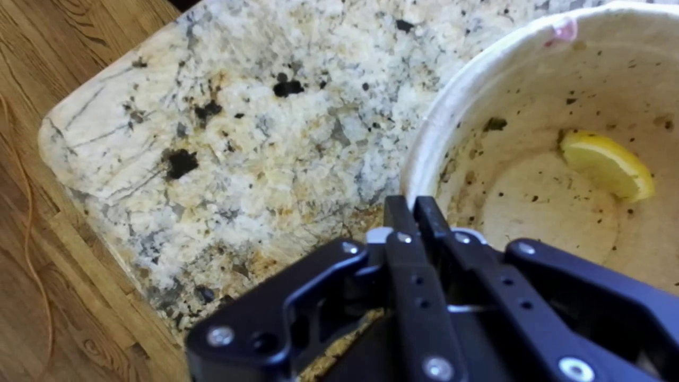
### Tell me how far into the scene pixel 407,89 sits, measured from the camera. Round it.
Roughly 23 cm

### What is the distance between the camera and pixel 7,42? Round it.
Roughly 111 cm

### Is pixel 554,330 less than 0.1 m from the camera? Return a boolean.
True

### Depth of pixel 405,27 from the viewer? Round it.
Roughly 23 cm

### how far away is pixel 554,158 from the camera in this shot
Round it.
Roughly 22 cm

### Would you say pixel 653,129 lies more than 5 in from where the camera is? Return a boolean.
True

